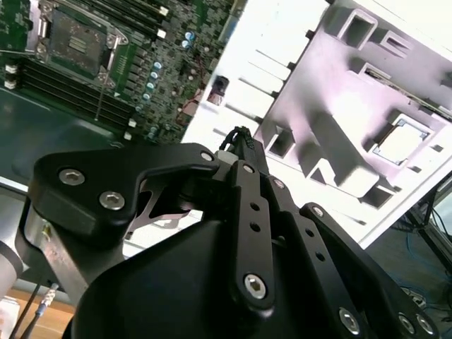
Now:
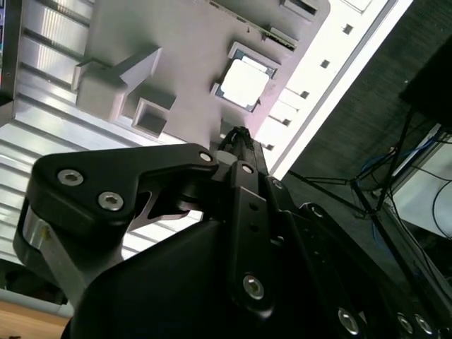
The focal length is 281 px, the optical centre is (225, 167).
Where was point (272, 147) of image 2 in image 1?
[399, 189]
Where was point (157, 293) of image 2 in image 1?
on the gripper
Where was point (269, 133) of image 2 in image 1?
[402, 179]
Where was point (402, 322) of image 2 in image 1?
on the gripper
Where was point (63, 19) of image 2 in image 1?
[255, 91]
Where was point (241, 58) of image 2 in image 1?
[402, 125]
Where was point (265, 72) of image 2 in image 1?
[420, 135]
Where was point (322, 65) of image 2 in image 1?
out of view
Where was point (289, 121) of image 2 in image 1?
[420, 169]
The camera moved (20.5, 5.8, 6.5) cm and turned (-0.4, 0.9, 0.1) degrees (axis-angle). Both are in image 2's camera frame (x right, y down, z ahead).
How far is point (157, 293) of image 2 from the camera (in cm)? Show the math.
In image 1: it moves with the camera, so can't triangulate
Depth by eye ≈ 6.1 cm
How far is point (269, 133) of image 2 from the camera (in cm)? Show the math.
In image 1: (402, 179)
Lens distortion: small
Without the rotation = (402, 179) rotated by (0.4, -0.9, -0.1) degrees = (396, 177)
Disparity in x = 396 - 269 = 127 px
Pixels from centre = 396 - 225 = 171 px
Depth = (focal length * move right - pixels from centre * move ahead) / disparity = (281 * 20.5 - 171 * 6.5) / 127 = (5760.5 - 1111.5) / 127 = 4649 / 127 = 36.6 cm
